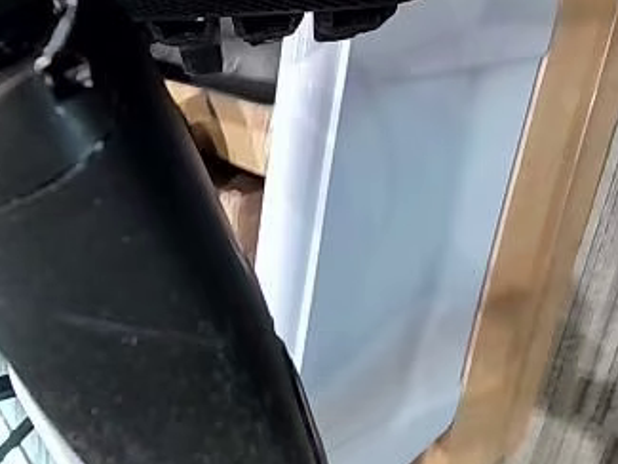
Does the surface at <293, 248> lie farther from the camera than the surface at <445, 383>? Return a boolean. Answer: False
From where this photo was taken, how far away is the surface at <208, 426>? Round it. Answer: From where the picture was taken, the surface at <208, 426> is about 7 centimeters away.
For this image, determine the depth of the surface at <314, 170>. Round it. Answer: Relative to the camera, the surface at <314, 170> sits at a depth of 27 centimeters.
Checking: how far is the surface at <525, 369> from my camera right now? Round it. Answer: The distance between the lens and the surface at <525, 369> is 66 centimeters.
